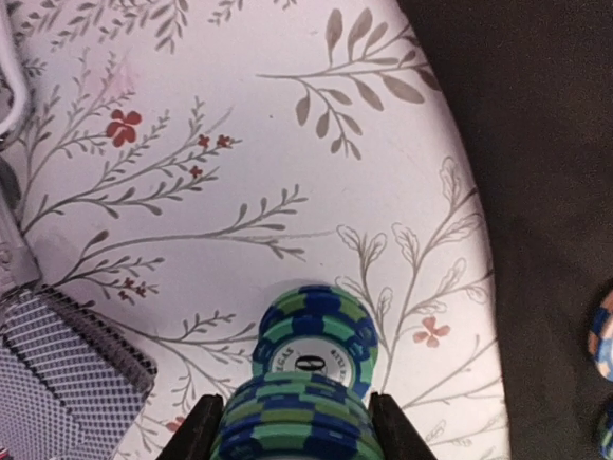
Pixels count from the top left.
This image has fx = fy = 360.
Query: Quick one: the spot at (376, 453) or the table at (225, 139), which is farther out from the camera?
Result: table at (225, 139)
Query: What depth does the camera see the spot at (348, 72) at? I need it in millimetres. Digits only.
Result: 101
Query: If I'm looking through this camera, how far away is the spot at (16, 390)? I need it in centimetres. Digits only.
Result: 11.2
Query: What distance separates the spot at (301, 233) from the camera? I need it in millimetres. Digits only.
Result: 112
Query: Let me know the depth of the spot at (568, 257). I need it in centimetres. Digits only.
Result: 10.1
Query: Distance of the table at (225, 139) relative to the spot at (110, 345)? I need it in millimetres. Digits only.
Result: 90
